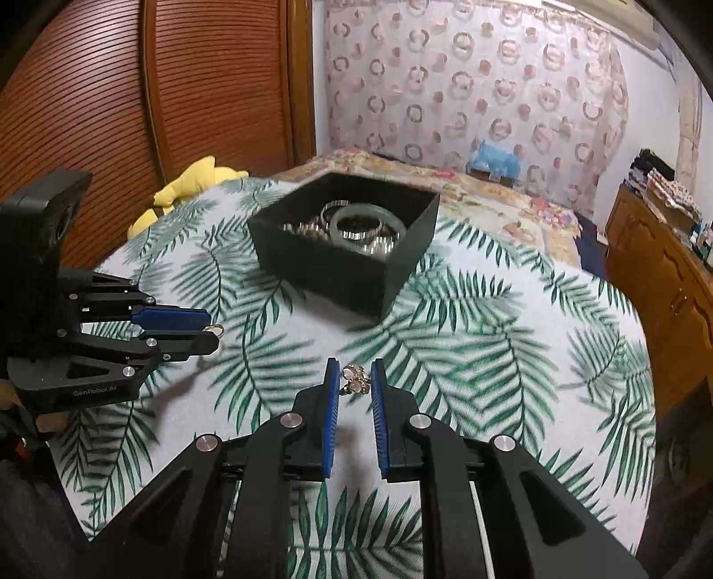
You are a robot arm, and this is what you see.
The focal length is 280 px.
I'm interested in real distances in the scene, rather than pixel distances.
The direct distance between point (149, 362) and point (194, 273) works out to 15.9cm.
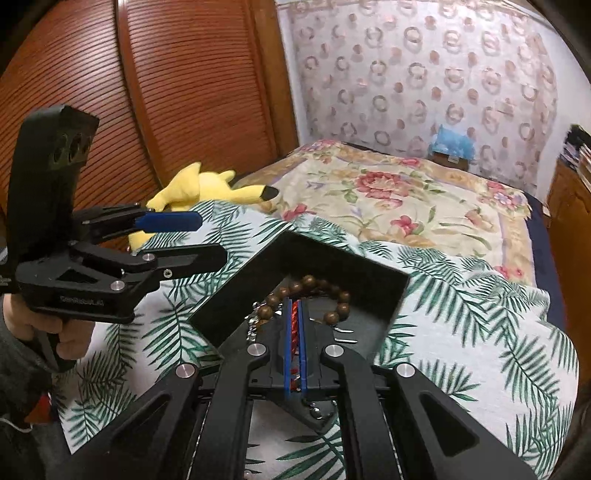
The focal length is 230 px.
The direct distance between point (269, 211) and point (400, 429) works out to 83.8cm.
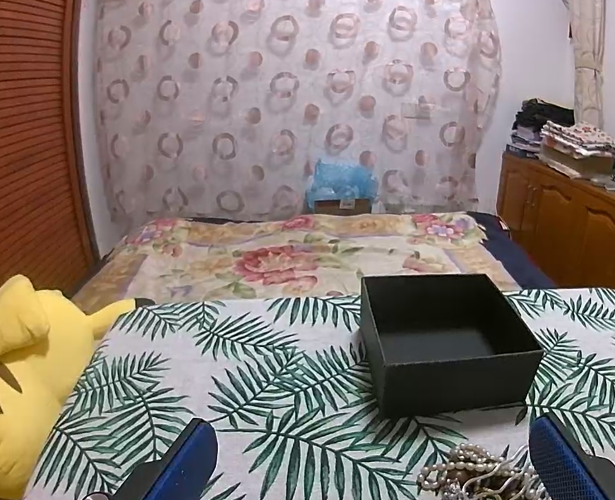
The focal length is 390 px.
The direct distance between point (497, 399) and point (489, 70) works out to 220.3cm.
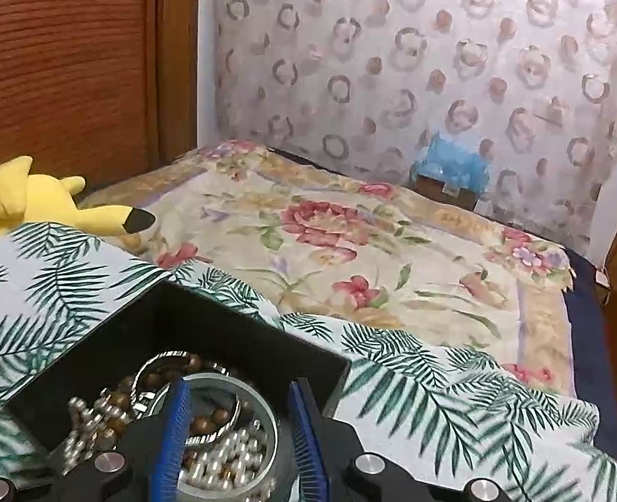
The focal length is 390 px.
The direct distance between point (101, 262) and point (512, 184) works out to 189.5cm.
